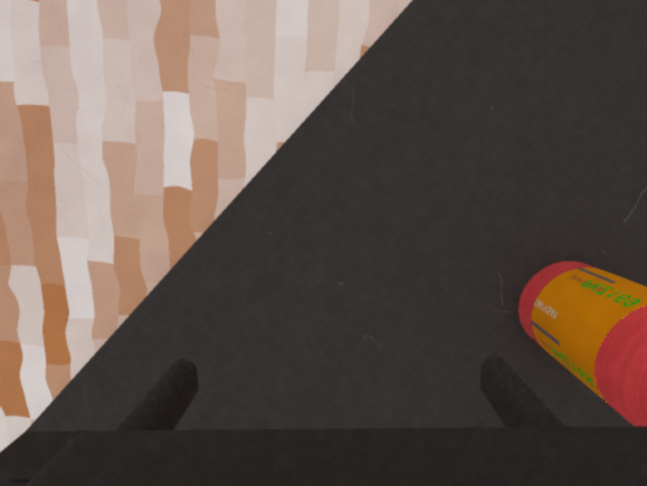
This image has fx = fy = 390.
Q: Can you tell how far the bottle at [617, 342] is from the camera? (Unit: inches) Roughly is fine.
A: 6 inches or so.
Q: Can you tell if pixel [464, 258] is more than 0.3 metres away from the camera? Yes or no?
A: No
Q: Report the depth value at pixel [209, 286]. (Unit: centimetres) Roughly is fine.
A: Roughly 22 centimetres from the viewpoint.
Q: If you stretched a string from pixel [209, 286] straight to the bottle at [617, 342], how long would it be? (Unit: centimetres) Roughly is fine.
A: I'd say 19 centimetres.
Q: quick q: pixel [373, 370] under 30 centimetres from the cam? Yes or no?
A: Yes
